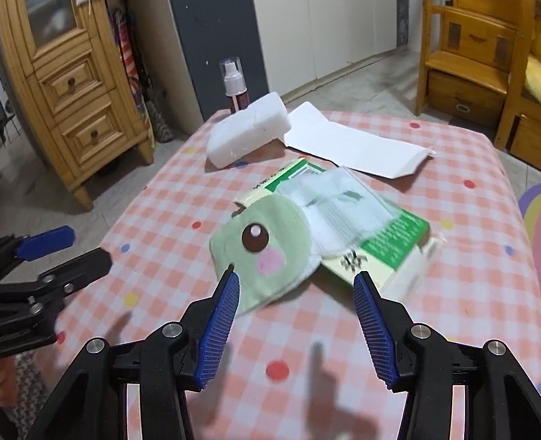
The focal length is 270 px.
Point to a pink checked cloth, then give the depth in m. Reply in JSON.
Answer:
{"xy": [460, 185], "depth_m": 0.236}

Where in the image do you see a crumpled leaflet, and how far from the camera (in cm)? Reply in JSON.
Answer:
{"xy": [336, 202], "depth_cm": 20.1}

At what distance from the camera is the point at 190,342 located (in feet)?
0.250

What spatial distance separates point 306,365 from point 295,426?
43mm

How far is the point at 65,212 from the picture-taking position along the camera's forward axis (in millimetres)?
1104

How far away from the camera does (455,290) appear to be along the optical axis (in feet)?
0.544

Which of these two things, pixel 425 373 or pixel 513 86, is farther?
pixel 513 86

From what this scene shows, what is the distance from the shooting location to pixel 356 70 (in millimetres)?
1649

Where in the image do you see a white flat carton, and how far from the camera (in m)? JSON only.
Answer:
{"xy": [358, 147], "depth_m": 0.302}

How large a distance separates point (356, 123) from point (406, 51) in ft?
8.092

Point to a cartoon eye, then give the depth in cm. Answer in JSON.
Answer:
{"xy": [254, 239], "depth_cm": 20.4}

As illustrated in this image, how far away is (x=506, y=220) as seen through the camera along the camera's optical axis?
0.640 feet

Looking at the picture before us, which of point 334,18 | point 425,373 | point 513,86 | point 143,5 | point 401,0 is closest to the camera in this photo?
point 425,373

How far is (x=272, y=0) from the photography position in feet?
3.125

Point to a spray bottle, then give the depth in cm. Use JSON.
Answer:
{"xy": [232, 85], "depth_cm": 37.0}

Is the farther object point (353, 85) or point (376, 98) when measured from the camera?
point (353, 85)

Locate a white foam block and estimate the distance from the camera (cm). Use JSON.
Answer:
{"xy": [248, 129], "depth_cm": 28.8}

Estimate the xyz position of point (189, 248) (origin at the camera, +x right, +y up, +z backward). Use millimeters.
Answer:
(-75, -27, -243)

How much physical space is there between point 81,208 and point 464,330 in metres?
1.419

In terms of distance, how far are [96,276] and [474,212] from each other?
1.034ft

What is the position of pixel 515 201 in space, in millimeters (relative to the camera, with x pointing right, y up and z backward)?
(282, 19, -220)

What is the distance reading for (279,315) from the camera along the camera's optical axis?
0.610 feet

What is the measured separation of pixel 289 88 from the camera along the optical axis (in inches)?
52.51
